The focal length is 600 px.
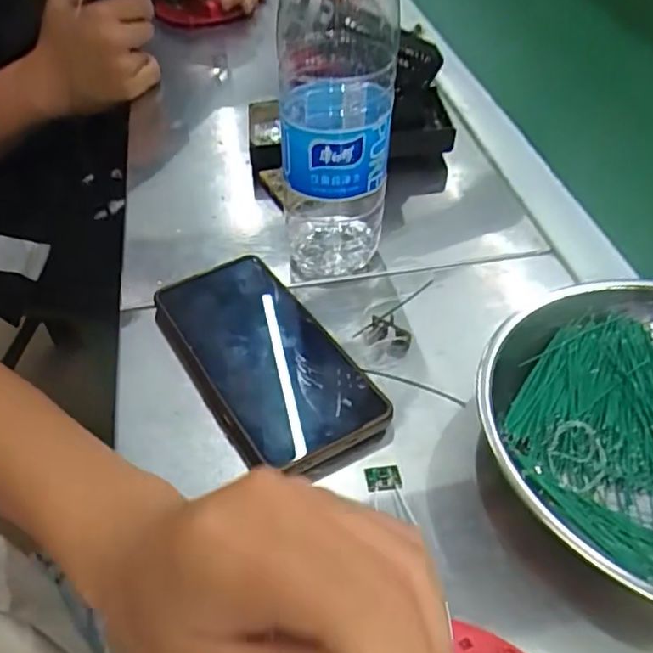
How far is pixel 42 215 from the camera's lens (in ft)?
2.314

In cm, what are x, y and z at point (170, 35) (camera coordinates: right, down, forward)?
(-20.0, -36.1, 75.6)

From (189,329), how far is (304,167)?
0.119m

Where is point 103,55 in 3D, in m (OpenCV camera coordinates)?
(-0.228, -0.269, 0.598)

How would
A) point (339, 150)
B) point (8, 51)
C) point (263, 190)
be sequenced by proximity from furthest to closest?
point (8, 51) > point (263, 190) > point (339, 150)

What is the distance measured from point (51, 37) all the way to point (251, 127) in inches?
9.45

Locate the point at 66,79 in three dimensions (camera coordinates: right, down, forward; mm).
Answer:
(-273, -254, 613)

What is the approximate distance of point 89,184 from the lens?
737mm

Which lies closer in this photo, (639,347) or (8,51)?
(639,347)

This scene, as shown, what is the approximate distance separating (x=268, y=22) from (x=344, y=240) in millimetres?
448

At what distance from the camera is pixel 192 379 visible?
1.130 ft

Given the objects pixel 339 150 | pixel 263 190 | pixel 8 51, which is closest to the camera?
pixel 339 150

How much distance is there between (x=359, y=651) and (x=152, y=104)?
603 mm

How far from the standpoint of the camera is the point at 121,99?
2.052 ft

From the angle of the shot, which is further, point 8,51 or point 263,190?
point 8,51

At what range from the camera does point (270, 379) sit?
32.8 centimetres

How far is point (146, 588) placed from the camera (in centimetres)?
18.1

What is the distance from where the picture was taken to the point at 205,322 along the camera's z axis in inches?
14.61

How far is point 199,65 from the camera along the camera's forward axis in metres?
0.776

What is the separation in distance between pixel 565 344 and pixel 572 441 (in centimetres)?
6.1

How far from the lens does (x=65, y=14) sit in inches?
23.13

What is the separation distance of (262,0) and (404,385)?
0.691 meters

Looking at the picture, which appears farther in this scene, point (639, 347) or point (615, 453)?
point (639, 347)
